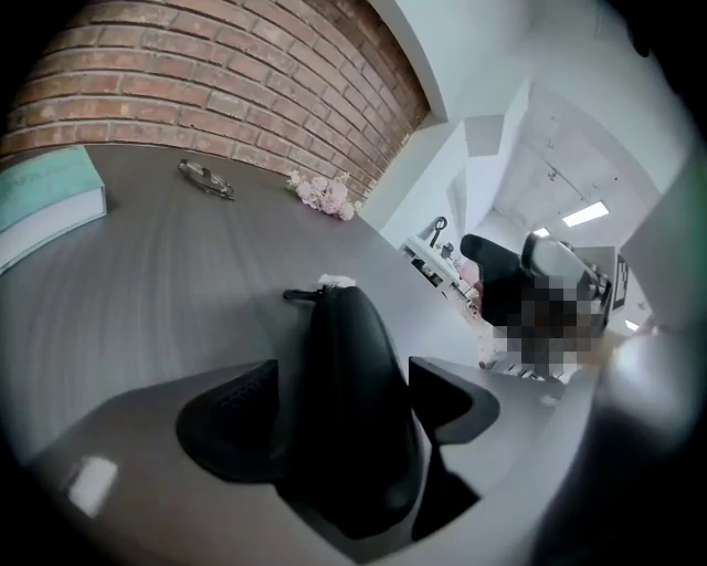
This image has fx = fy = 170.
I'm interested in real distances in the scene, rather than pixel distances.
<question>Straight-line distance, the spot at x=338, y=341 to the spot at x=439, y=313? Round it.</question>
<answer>0.38 m</answer>
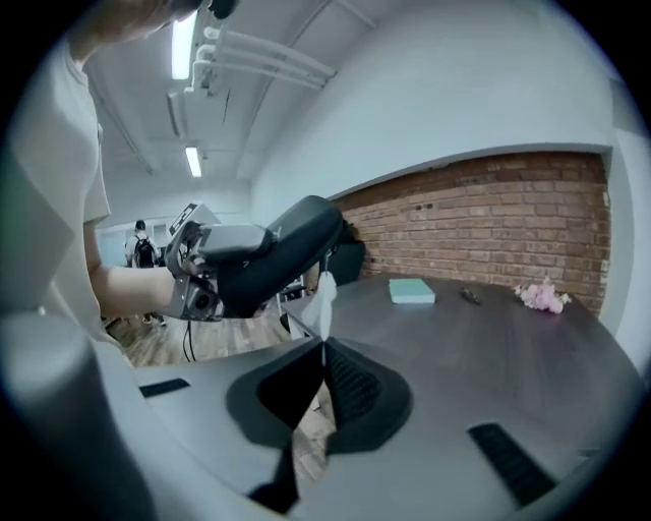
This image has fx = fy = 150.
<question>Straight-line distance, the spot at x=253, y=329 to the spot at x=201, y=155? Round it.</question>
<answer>3.51 m</answer>
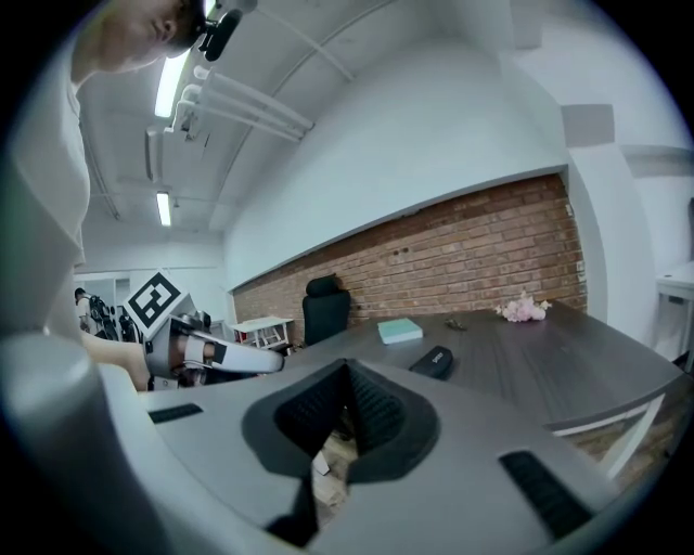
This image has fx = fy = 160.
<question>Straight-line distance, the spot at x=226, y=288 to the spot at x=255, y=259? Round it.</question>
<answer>2.30 m</answer>
